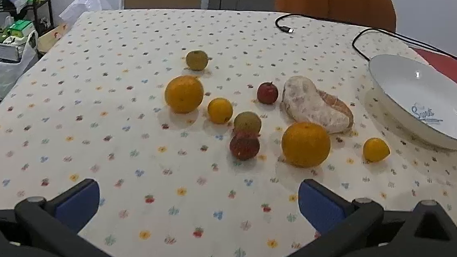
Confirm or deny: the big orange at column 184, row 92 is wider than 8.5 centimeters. nope
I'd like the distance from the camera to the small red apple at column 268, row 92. about 32.9 centimeters
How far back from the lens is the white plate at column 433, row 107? about 35.3 centimeters
